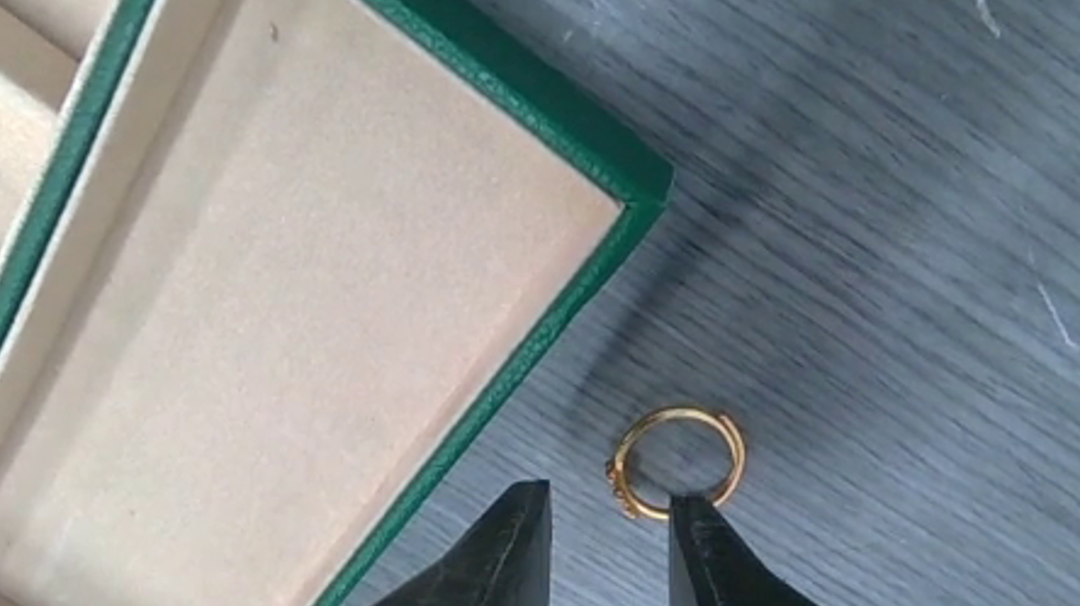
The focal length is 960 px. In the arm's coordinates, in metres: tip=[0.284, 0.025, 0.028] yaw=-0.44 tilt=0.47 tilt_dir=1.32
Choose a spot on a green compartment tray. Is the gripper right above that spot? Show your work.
Green compartment tray: pixel (290, 217)
Going straight down, the gripper lands at: (611, 482)
Gap right in the picture: about -0.050 m
Gap up in the picture: about 0.043 m
Picture right, in the arm's axes = (cos(yaw), sin(yaw)) = (cos(-0.44), sin(-0.44)) = (0.905, -0.426)
Picture up, in the arm's axes = (-sin(yaw), cos(yaw)) = (0.426, 0.905)
Move = gap right * picture right + gap up * picture up = -0.050 * (0.905, -0.426) + 0.043 * (0.426, 0.905) = (-0.027, 0.060) m
Target = tip + move = (0.284, 0.025) + (-0.027, 0.060) = (0.257, 0.085) m
Length of the move = sqrt((-0.027)^2 + 0.060^2) = 0.066 m
Lined up (within 0.02 m)? 0.066 >= 0.02, so no
